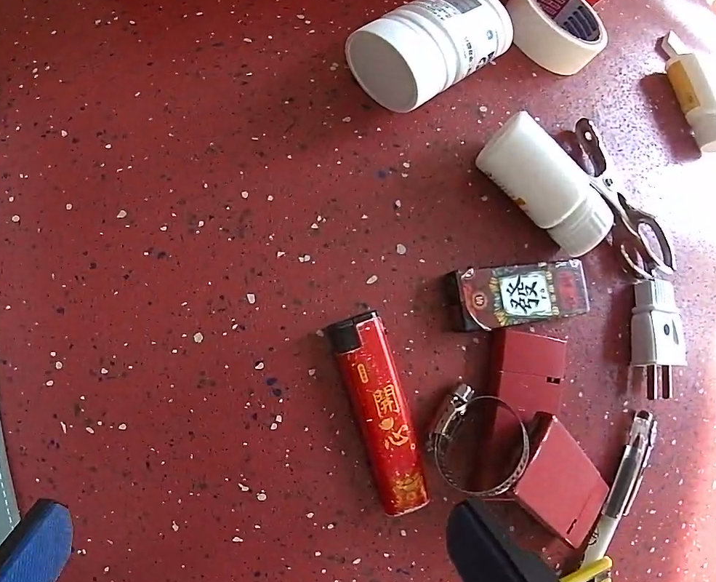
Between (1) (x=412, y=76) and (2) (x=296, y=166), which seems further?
(2) (x=296, y=166)

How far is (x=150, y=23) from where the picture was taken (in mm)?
208

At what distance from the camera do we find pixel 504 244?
226 millimetres

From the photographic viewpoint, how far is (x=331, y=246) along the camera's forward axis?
0.691ft

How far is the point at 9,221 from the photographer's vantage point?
0.608 ft

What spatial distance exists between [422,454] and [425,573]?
0.225 ft

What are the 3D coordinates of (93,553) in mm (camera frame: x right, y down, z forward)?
(-135, 135, 173)

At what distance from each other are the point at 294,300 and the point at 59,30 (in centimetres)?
22.9

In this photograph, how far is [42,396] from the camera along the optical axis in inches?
7.04

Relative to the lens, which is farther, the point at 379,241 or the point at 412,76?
the point at 379,241

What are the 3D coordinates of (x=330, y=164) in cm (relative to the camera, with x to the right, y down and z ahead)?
(-1.1, -6.3, 21.5)

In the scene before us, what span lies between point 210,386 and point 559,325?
0.610 feet

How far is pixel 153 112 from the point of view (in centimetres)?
20.4

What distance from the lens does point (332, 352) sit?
0.668 ft

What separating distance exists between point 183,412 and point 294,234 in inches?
3.88

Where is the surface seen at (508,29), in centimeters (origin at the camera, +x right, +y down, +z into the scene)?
(9.1, -14.7, 21.0)

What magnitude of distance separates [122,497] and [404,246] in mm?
187

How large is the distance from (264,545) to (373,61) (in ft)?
0.791

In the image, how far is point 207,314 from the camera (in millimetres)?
198

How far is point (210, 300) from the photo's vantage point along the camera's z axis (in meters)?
0.199
